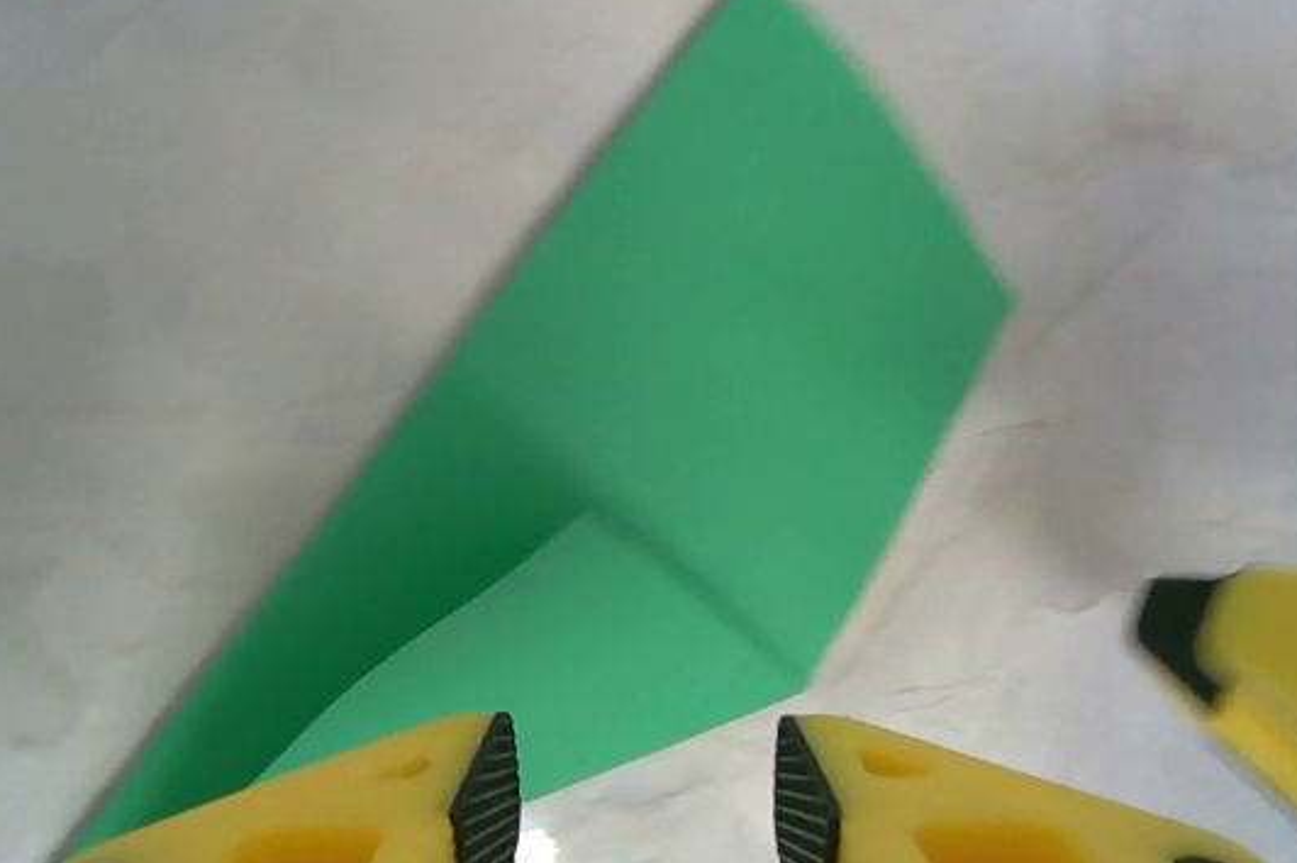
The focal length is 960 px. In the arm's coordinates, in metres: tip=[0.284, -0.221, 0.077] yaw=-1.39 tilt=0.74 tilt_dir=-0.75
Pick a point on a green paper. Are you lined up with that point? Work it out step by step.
Green paper: at (725, 364)
Where the gripper would land if lowered vertically: (392, 625)
Offset right in the image ≈ 0.064 m
Offset up in the image ≈ 0.039 m
Image right, in the arm's axes = (cos(yaw), sin(yaw)) = (cos(-1.39), sin(-1.39)) = (0.180, -0.984)
Image up, in the arm's axes = (-sin(yaw), cos(yaw)) = (0.984, 0.180)
Move = offset right × image right + offset up × image up = 0.064 × (0.180, -0.984) + 0.039 × (0.984, 0.180) = (0.050, -0.056) m
Goal = tip + move = (0.284, -0.221) + (0.050, -0.056) = (0.334, -0.277) m
Length of the move = √(0.050² + (-0.056)²) = 0.075 m
Lined up (within 0.02 m)? 0.075 ≥ 0.02, so no
